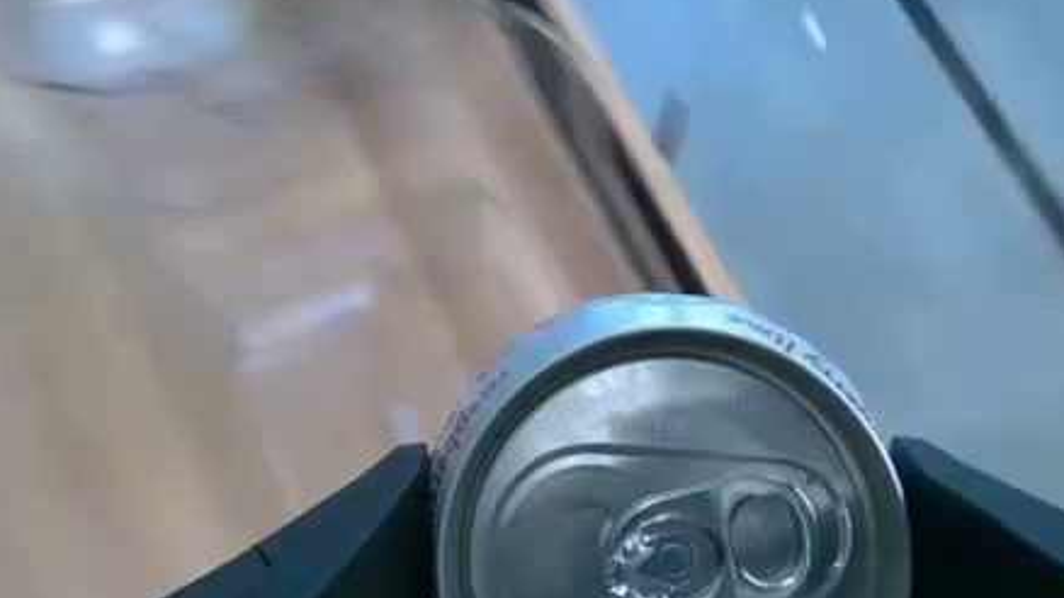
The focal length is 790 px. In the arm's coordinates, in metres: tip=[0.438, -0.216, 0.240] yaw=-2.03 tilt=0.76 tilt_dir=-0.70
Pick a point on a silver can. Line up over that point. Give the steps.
Silver can: at (669, 523)
Going straight down, the gripper lands at: (665, 478)
Error right in the picture ≈ -0.005 m
Error up in the picture ≈ -0.009 m
Picture right, in the arm's axes = (cos(yaw), sin(yaw)) = (cos(-2.03), sin(-2.03)) = (-0.443, -0.896)
Picture up, in the arm's axes = (-sin(yaw), cos(yaw)) = (0.896, -0.443)
Move = error right * picture right + error up * picture up = -0.005 * (-0.443, -0.896) + (-0.009) * (0.896, -0.443) = (-0.006, 0.008) m
Goal = tip + move = (0.438, -0.216) + (-0.006, 0.008) = (0.432, -0.208) m
Length of the move = sqrt((-0.006)^2 + 0.008^2) = 0.010 m
Lined up to begin with (within 0.02 m)? 0.010 < 0.02, so yes
